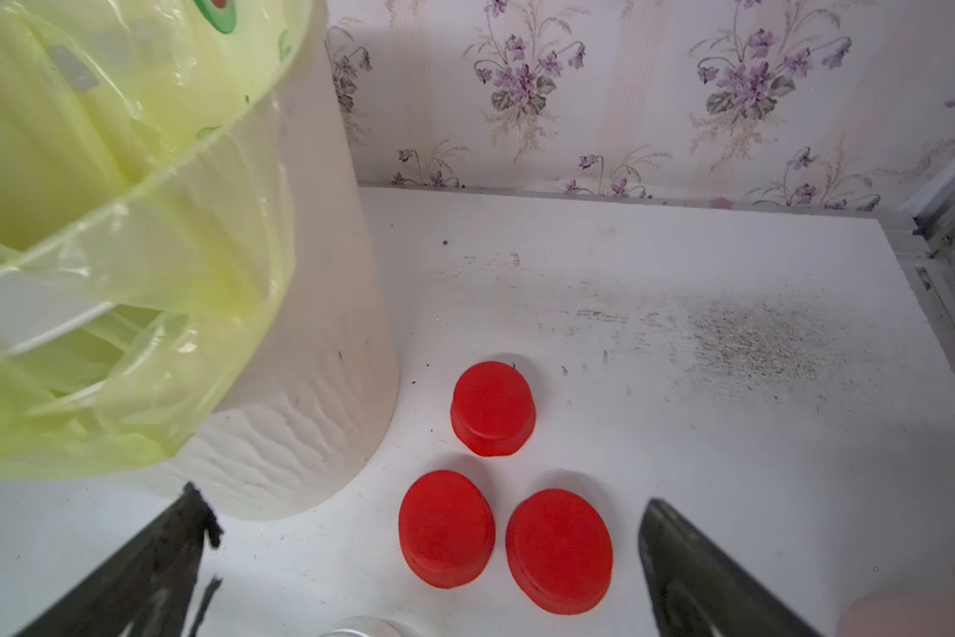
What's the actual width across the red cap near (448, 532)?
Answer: It's about 0.067 m across.
